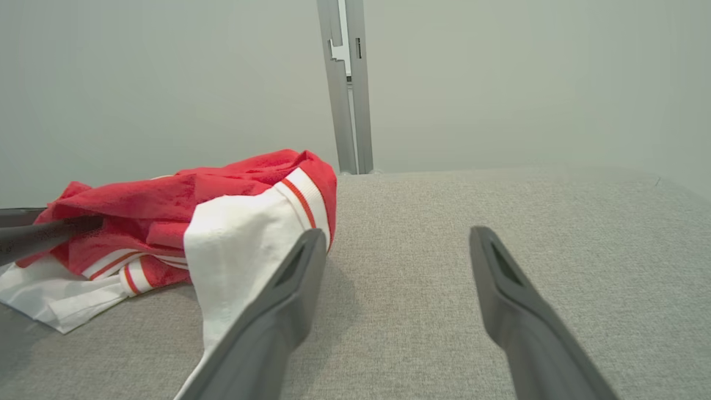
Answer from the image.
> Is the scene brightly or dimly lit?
Brightly lit
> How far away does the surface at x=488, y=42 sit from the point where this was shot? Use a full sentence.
The estimated depth of the surface at x=488, y=42 from the camera is 64.5 cm.
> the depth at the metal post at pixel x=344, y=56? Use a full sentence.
From the lens, the metal post at pixel x=344, y=56 is about 68.9 cm away.
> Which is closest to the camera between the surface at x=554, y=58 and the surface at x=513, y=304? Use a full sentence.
Of the surface at x=554, y=58 and the surface at x=513, y=304, the lower depth value goes to the surface at x=513, y=304.
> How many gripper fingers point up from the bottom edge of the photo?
Two
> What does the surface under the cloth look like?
Grey, speckled and flat
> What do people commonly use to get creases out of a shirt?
An iron
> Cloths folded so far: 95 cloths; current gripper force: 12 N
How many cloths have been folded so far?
So far, 95 cloths have been folded.
